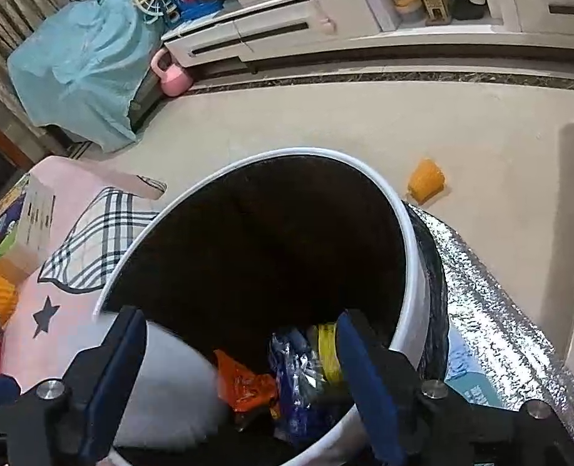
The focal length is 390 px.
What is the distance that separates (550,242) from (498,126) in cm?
33.2

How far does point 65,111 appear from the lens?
176.7 centimetres

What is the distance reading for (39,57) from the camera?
1685 millimetres

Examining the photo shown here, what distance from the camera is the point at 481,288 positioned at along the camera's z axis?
0.425 m

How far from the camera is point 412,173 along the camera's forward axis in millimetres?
839

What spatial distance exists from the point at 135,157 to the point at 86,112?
37.6 cm

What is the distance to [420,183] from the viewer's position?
75.7 cm

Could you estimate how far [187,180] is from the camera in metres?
1.304

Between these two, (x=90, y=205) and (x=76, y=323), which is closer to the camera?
(x=76, y=323)

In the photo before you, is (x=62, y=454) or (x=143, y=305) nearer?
(x=62, y=454)

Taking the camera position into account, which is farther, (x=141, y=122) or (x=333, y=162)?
(x=141, y=122)

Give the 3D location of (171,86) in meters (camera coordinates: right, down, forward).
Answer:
(-0.571, -0.742, 1.781)

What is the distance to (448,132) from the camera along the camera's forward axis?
851 mm

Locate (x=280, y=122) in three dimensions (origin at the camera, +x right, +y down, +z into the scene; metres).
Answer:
(-0.016, -0.364, 1.239)

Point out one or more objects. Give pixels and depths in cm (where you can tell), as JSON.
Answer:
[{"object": "blue wrapper", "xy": [297, 386], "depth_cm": 24.8}, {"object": "white cup", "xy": [166, 386]}, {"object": "orange wrapper", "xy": [247, 389], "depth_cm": 27.6}, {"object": "orange cup", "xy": [425, 179], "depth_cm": 75.2}, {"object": "bin", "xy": [413, 248], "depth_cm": 14.6}]

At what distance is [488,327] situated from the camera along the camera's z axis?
0.388 m

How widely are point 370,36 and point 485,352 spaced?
3.369ft

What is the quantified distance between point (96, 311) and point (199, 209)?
9.9 cm
